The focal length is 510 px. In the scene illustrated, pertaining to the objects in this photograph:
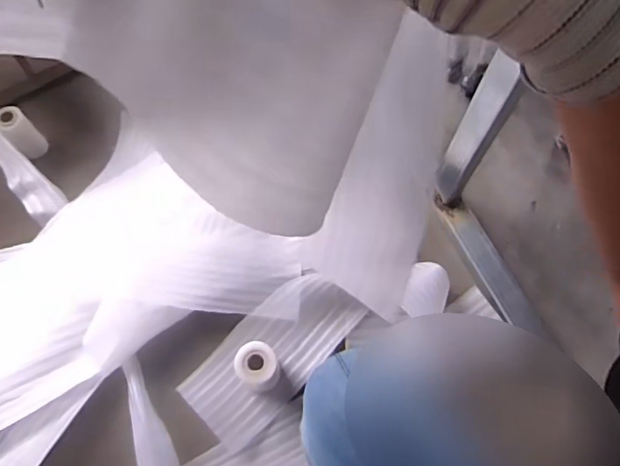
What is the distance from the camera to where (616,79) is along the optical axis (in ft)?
0.52

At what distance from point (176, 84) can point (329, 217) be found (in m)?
0.33

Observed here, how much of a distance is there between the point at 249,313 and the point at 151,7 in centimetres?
66.7

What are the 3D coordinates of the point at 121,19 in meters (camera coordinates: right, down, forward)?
(-0.088, -0.100, 0.241)

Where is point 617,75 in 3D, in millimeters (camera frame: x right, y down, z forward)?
(94, -48, 157)

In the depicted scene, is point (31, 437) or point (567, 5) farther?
point (31, 437)

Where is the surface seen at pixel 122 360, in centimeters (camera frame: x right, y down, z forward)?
(-28.9, 19.6, 79.2)

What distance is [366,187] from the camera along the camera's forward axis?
0.51 metres

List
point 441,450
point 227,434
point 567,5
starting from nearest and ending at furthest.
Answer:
point 567,5 → point 441,450 → point 227,434

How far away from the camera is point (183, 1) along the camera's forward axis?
21.6cm

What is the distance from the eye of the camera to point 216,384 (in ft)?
2.67

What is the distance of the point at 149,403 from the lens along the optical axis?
2.583ft

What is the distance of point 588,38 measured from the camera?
0.15 metres

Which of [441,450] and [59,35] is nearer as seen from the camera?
[59,35]

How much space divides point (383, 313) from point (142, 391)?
45.7cm

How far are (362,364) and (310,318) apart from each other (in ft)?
1.21

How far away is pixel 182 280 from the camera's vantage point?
2.730 ft

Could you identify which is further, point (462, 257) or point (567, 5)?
point (462, 257)

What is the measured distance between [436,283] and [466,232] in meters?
0.14

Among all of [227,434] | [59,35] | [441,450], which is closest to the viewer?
[59,35]

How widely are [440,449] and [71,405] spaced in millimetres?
604

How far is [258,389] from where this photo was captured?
0.81 m

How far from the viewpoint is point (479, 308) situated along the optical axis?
849 millimetres
